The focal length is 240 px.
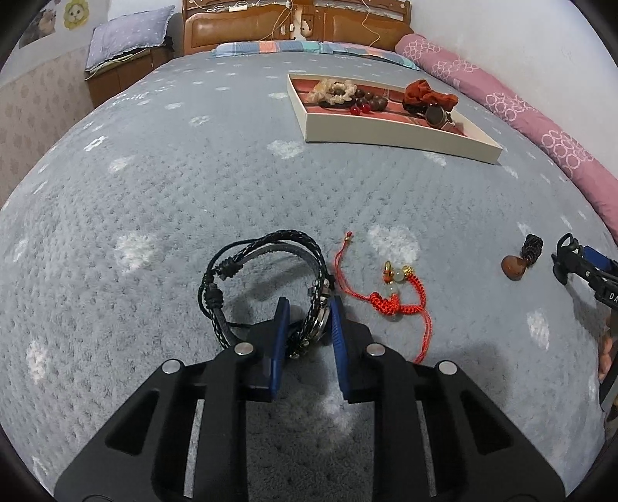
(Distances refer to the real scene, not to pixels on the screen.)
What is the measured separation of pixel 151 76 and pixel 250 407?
4.094 feet

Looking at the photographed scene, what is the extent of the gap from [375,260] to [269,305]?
75 mm

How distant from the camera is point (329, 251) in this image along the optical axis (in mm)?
155

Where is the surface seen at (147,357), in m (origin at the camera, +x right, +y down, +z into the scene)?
(-0.086, 0.060, 0.096)

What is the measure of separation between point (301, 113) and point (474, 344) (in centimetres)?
27.9

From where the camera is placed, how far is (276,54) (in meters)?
0.916

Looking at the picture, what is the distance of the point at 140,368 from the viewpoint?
9.1 cm

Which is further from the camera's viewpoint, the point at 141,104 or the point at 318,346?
the point at 141,104

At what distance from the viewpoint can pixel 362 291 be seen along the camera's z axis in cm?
13.9

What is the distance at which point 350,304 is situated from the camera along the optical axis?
0.134m

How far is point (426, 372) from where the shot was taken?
0.063 metres

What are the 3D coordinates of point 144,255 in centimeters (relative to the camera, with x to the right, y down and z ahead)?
(-11.3, 0.6, 13.5)

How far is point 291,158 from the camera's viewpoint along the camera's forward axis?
223mm

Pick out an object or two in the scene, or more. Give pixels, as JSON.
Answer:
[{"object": "red string bracelet", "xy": [390, 301]}, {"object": "black braided bracelet", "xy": [247, 278]}]

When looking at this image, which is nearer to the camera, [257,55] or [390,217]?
[390,217]

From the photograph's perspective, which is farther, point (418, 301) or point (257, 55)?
point (257, 55)

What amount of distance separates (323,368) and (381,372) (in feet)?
0.177

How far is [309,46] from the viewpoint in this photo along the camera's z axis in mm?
1025
